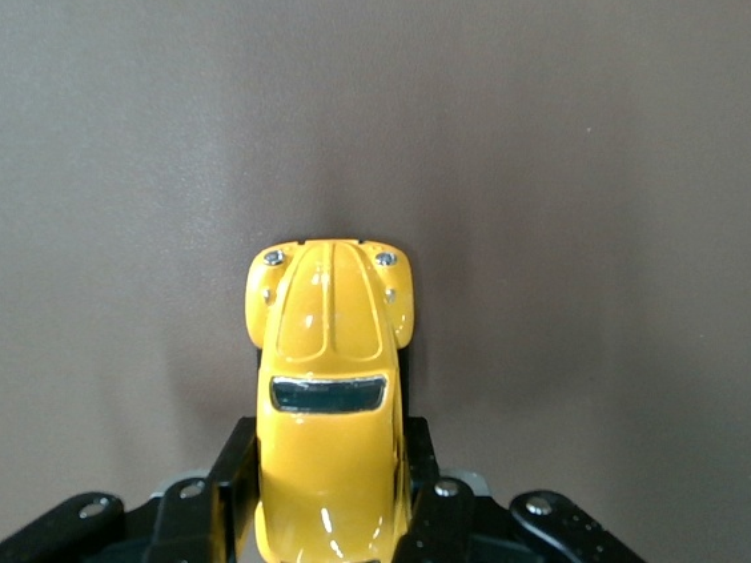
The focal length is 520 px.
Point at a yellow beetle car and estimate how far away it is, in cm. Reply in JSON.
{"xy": [328, 302], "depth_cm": 13.2}
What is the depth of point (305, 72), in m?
0.16
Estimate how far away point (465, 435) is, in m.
0.17
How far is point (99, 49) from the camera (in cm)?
15.8
